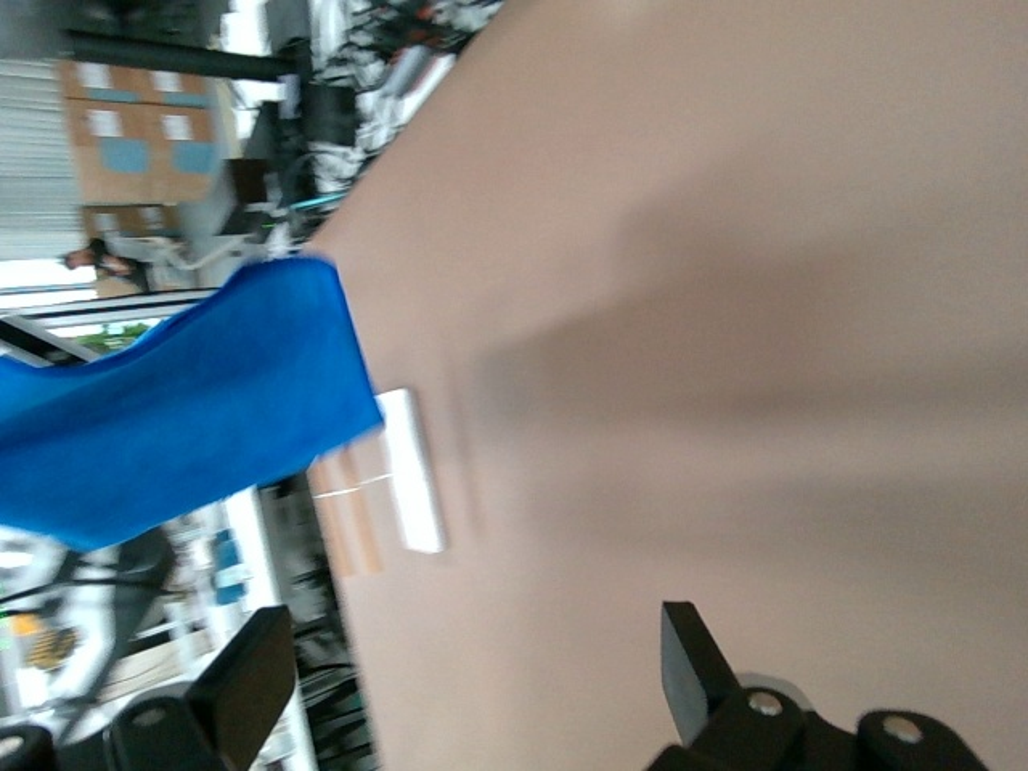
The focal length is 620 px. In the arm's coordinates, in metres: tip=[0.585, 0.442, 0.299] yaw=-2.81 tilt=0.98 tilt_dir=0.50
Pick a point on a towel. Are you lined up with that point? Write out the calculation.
Towel: pixel (244, 386)
Going straight down, the gripper lands at: (952, 416)
Gap right in the picture ~ -0.254 m
Gap up in the picture ~ 0.010 m
Picture right, in the arm's axes = (cos(yaw), sin(yaw)) = (cos(-2.81), sin(-2.81)) = (-0.946, -0.326)
Picture up, in the arm's axes = (-sin(yaw), cos(yaw)) = (0.326, -0.946)
Move = gap right * picture right + gap up * picture up = -0.254 * (-0.946, -0.326) + 0.010 * (0.326, -0.946) = (0.244, 0.073) m
New position = tip + move = (0.585, 0.442) + (0.244, 0.073) = (0.829, 0.515) m
Distance to move = sqrt(0.244**2 + 0.073**2) = 0.255 m
Lined up (within 0.02 m)? 0.255 >= 0.02, so no
